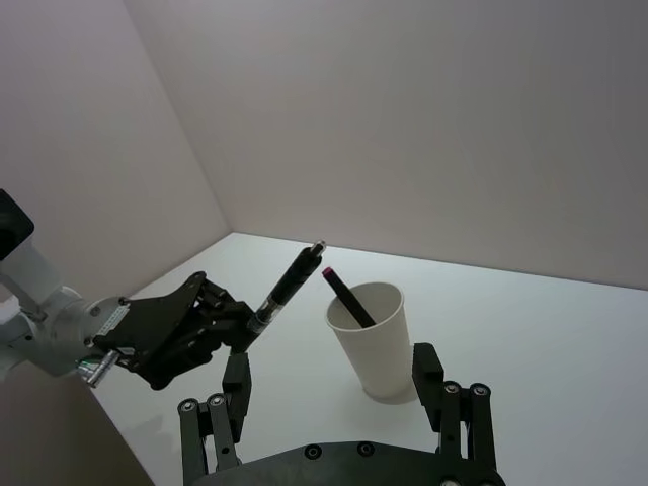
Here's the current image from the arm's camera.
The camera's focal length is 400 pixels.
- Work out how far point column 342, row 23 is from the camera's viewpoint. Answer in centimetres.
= 55.4
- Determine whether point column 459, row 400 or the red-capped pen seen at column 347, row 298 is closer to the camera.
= point column 459, row 400
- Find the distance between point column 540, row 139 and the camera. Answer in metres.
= 0.463
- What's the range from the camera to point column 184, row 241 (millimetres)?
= 1045
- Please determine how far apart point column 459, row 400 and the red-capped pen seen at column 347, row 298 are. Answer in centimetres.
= 30.7
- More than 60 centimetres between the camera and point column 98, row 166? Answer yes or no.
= Yes.
